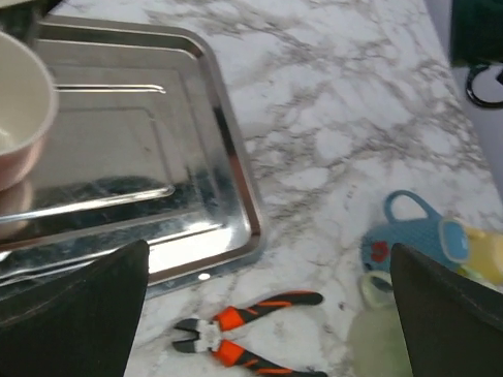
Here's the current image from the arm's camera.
**Answer right or left: which side of the gripper is the tray near x=145, y=159 on in the image?**
left

**left or right: the pink mug position relative to gripper in the image?**
left

**Does 3 inches of forward motion overshoot the pink mug, in terms of where the gripper's fingertips end up? Reply YES or NO.**
NO

**Which way, up or down in the image, would the tray near x=145, y=159 have to slide to end up at the pink mug?**
up

